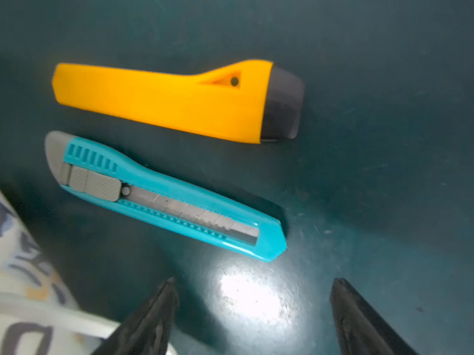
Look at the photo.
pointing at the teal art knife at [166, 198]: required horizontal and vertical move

left by 4.9 cm, then up by 1.4 cm

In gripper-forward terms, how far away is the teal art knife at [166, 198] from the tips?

4.9 cm

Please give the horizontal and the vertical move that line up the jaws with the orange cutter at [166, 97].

left by 4.5 cm, then up by 6.8 cm

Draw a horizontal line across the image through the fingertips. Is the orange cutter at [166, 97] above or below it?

above

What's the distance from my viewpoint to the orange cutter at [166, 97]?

12.2 cm

